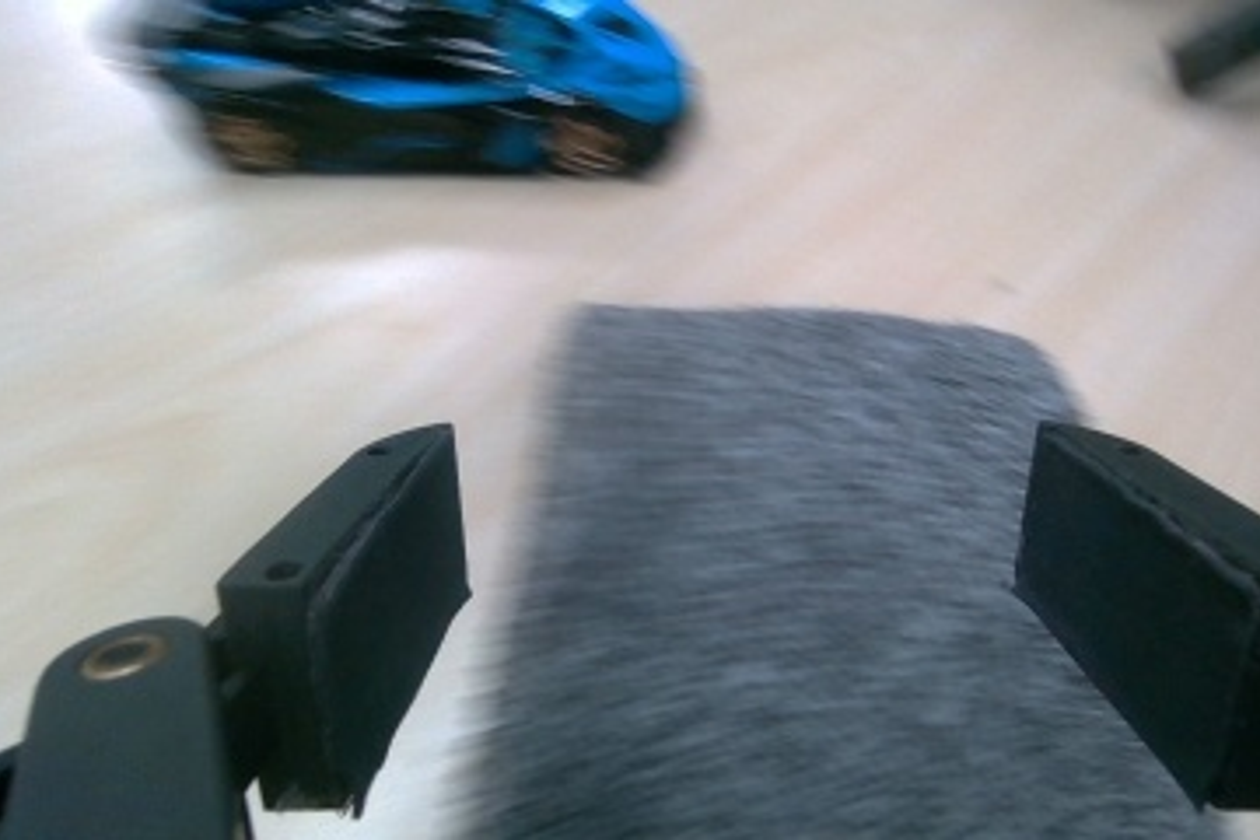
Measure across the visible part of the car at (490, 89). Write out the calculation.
True size ~ 14.2 cm
Endpoints: (169, 89), (687, 89)
Size in the image = 687 - 169 = 518 px
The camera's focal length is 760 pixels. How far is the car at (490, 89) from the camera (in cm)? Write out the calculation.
Depth = focal length * true size / size in the image = 760 * 14.2 / 518 = 20.8 cm
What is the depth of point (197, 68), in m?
0.20
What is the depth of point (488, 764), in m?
0.13
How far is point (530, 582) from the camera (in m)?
0.15
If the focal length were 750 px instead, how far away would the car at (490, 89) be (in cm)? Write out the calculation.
Depth = focal length * true size / size in the image = 750 * 14.2 / 518 = 20.6 cm
